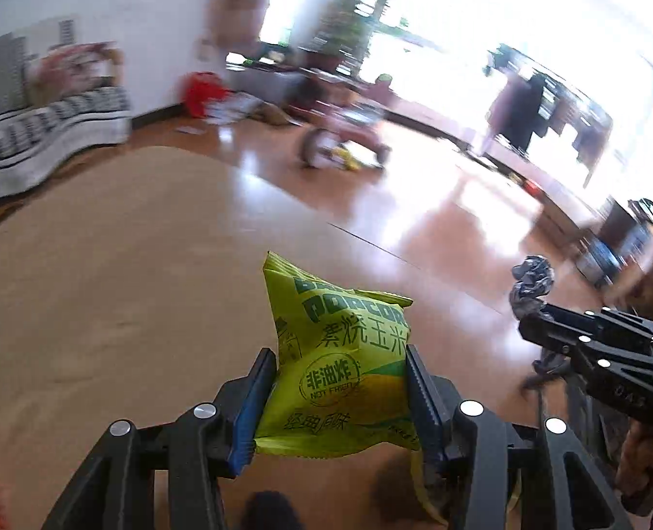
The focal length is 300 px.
[request] Farther one, the tan round table near (116,265) or the yellow-green popcorn bag near (348,367)?
[reply] the tan round table
[request] How far back from the lens is the spot at (488,149)? Roughly is fine.
[reply] approximately 261 cm
[request] What depth would a depth sensor at the camera report for the spot at (382,500)? Roughly is fine.
[reply] approximately 50 cm
[request] Using depth, how far is the tan round table near (116,265) from the yellow-green popcorn bag near (348,367)? Roughly is fine.
[reply] approximately 33 cm
